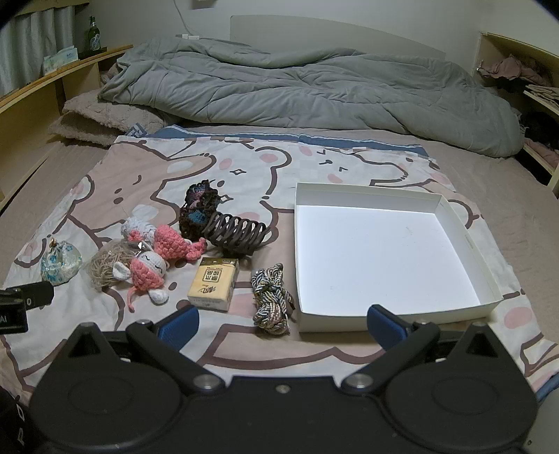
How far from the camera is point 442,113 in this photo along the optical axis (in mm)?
822

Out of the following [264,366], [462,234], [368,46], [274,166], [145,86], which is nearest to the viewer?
[264,366]

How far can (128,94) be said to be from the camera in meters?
0.64

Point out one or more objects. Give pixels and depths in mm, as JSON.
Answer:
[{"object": "rumpled grey duvet", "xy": [307, 87], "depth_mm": 849}, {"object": "shallow white box", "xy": [384, 254], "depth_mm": 417}]

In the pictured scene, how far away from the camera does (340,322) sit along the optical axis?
0.946 feet

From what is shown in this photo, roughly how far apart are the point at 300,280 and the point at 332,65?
1.04 meters

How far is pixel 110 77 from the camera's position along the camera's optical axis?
2.113 ft

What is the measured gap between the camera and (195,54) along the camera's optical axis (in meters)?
0.82

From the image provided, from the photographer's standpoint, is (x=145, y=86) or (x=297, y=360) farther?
(x=145, y=86)

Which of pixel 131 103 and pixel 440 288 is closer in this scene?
pixel 440 288

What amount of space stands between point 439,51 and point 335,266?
1482 millimetres

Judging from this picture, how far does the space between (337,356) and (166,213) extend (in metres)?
0.40

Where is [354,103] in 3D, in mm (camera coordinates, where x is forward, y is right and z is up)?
(806, 245, 494)

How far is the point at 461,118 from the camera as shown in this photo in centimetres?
82.2

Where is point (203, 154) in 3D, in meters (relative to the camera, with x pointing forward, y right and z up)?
(0.620, -0.213, 0.227)

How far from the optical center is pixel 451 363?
5.4cm

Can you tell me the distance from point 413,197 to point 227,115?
63.8cm

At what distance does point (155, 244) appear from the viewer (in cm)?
36.1
